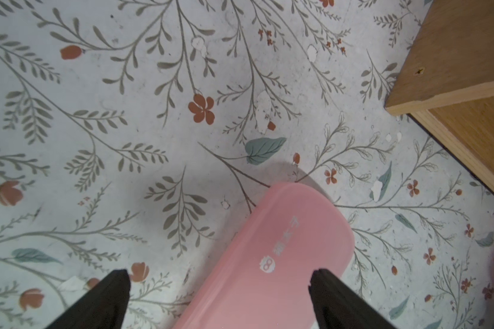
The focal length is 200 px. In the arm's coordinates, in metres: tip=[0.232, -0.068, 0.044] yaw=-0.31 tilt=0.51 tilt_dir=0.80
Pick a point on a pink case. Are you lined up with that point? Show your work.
Pink case: at (250, 308)
Going straight down, the gripper lands at: (212, 246)
Gap right in the image: about 0.021 m
Gap up in the image: about -0.031 m
Image right, in the arm's axes = (cos(yaw), sin(yaw)) = (cos(-0.31), sin(-0.31)) = (0.952, -0.305)
Image up, in the arm's axes = (-sin(yaw), cos(yaw)) = (0.305, 0.952)
Move = gap right * image right + gap up * image up = 0.021 * (0.952, -0.305) + (-0.031) * (0.305, 0.952) = (0.011, -0.036) m
New position = tip + move = (0.232, -0.068) + (0.011, -0.036) = (0.243, -0.104) m
Distance to move = sqrt(0.011^2 + (-0.036)^2) = 0.038 m
Lined up (within 0.02 m)? 0.038 >= 0.02, so no
